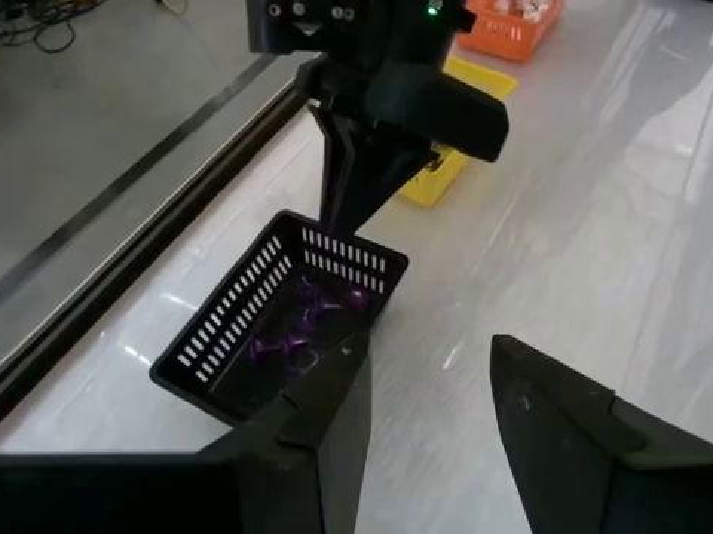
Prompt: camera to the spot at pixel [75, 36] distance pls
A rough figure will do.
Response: Approx. 2400mm.

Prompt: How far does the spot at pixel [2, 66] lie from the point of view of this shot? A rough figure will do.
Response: Approx. 2294mm.

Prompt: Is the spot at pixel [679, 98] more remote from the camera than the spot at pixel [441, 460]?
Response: Yes.

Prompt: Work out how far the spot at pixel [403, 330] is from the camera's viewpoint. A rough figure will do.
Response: Approx. 370mm.

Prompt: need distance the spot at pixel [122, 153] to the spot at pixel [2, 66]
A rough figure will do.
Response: Approx. 962mm.

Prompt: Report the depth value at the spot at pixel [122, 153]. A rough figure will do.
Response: Approx. 1885mm.

